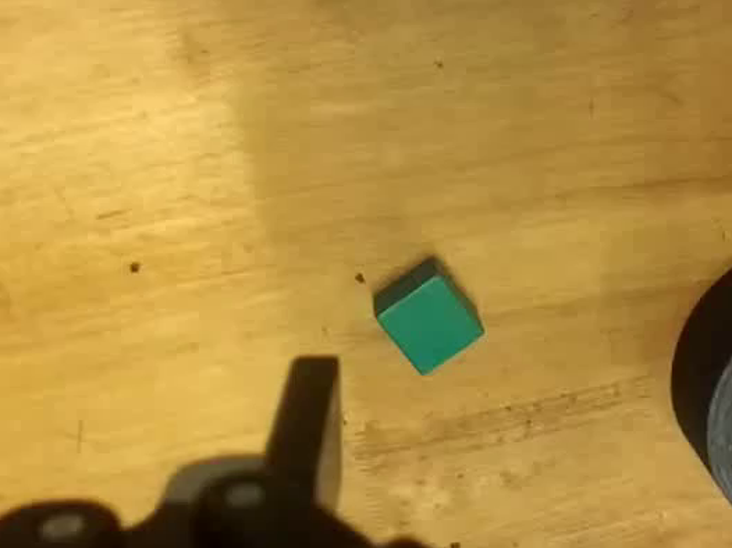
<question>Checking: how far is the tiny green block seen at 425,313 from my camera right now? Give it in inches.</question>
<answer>16.2</answer>
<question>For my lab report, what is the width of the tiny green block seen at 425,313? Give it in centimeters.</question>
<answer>3.4</answer>
